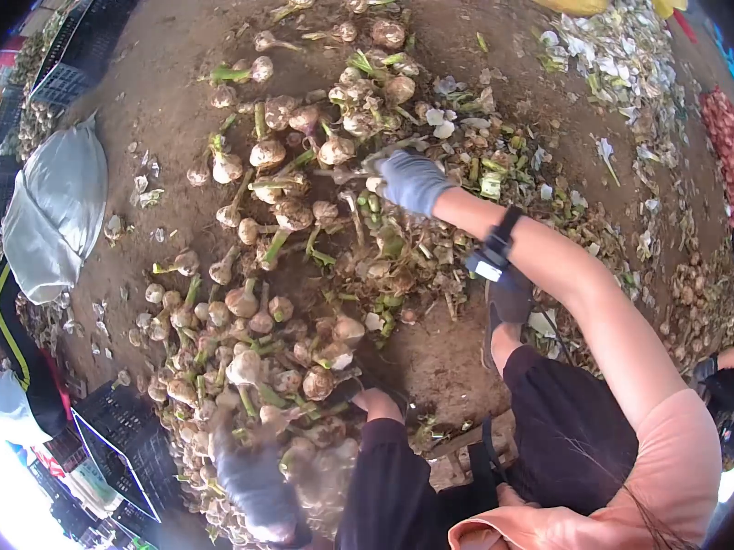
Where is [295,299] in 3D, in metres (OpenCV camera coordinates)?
(-0.141, 0.048, 0.542)

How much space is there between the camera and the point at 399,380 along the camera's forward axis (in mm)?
564

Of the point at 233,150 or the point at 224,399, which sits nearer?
the point at 224,399

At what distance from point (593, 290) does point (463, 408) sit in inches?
18.48

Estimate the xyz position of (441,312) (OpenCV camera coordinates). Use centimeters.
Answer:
(14.5, 7.2, 53.3)

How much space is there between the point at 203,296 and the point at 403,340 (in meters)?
0.446

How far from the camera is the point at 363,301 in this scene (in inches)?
20.88

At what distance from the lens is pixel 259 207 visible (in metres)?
0.522

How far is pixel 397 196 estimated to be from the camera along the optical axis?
0.387 metres

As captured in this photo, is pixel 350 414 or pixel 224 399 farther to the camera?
pixel 350 414

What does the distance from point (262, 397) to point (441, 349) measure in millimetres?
361

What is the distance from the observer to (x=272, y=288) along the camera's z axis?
54.1 centimetres

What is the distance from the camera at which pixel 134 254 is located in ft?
1.849

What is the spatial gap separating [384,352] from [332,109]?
1.587ft

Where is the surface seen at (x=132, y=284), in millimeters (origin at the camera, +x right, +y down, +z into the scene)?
(-643, 23, 577)

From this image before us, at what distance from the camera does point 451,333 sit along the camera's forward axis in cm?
54.8

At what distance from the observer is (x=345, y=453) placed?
0.466 metres

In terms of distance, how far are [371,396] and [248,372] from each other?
229 mm

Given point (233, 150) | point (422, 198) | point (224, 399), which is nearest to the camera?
point (422, 198)

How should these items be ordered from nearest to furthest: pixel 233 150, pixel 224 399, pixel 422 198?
pixel 422 198, pixel 224 399, pixel 233 150

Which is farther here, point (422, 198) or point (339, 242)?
point (339, 242)

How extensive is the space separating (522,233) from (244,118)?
0.556m

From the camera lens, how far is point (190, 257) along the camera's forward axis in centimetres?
52.2
